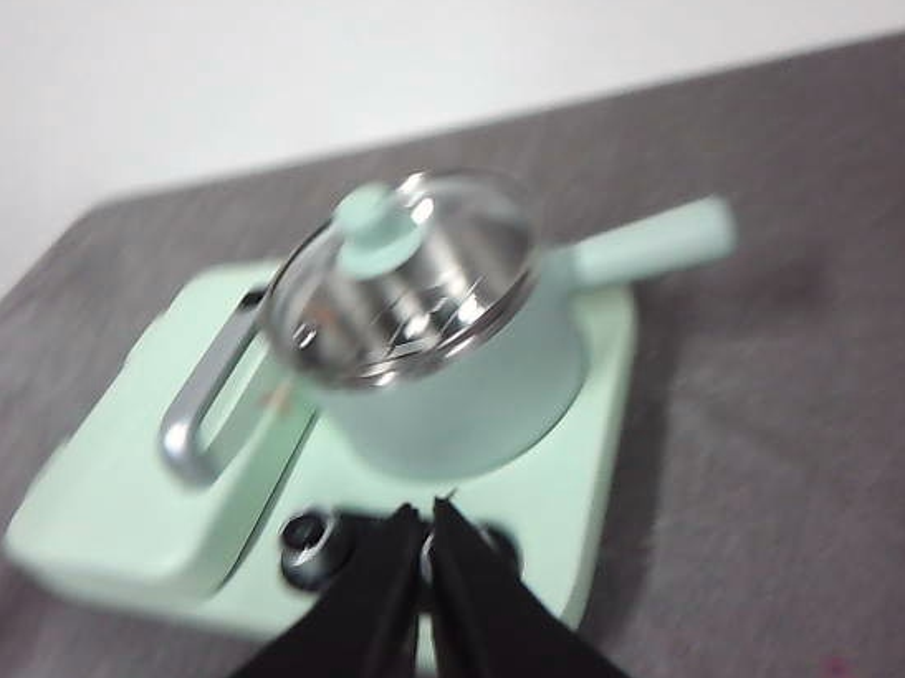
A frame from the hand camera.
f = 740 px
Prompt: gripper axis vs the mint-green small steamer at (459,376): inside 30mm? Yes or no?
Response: No.

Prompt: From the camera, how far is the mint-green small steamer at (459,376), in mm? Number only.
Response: 341

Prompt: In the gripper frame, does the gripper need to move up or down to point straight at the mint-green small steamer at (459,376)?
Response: down

